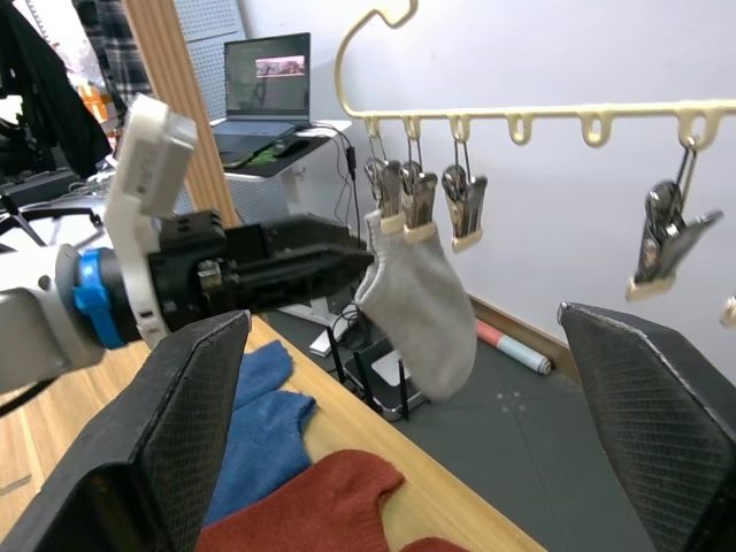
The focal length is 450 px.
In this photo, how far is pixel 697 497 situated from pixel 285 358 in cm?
39.9

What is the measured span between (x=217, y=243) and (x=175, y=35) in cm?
34.8

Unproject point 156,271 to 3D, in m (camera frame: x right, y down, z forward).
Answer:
(-0.090, 0.000, 0.189)

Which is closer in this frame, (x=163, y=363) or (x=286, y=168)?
(x=163, y=363)

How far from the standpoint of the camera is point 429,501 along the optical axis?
30.2cm

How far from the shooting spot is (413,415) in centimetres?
112.5

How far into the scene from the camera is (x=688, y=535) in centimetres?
6.5

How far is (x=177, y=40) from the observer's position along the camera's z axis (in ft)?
1.443

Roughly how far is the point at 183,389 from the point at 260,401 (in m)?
0.343

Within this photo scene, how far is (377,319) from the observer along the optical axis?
0.274 m

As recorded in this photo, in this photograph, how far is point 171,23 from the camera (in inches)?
16.93

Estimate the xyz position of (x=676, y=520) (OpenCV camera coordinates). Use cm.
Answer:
(4.7, 3.8, 6.7)

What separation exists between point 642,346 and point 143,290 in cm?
18.0

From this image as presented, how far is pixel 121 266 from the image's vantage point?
0.607 feet

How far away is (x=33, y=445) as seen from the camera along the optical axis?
15.97 inches

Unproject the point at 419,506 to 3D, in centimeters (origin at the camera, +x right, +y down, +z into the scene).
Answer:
(3.5, 15.8, 30.0)

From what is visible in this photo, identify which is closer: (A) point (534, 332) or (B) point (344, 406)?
(B) point (344, 406)

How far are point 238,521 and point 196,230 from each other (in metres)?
0.213

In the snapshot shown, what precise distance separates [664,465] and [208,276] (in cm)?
17.5

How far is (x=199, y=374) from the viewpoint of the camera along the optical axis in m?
0.075

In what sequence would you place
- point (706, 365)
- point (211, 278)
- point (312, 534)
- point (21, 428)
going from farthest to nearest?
1. point (21, 428)
2. point (312, 534)
3. point (211, 278)
4. point (706, 365)

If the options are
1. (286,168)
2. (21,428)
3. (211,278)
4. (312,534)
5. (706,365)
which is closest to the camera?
(706,365)

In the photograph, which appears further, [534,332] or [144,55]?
[534,332]
